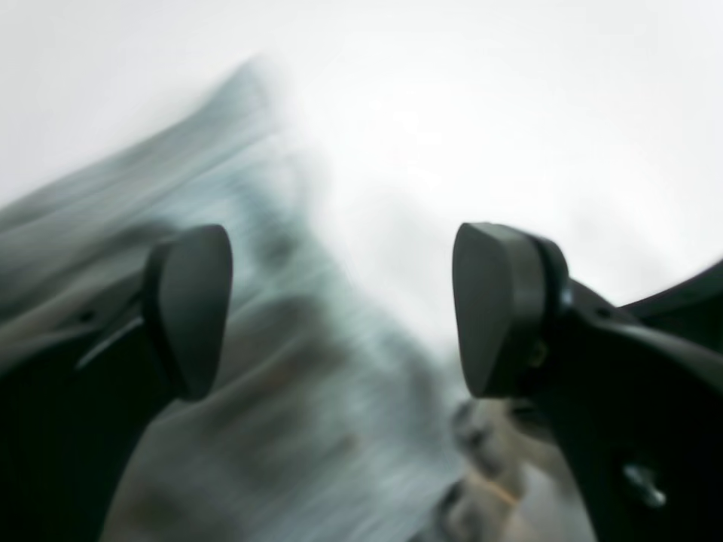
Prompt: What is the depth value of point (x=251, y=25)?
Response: Depth: 9.6 inches.

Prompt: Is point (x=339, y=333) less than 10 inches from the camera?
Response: yes

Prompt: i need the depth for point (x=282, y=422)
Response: Depth: 7.7 inches.

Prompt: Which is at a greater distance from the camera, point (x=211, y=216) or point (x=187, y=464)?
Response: Point (x=211, y=216) is deeper.

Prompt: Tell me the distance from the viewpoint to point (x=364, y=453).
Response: 7.9 inches.

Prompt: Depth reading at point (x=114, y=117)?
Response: Around 8.6 inches.

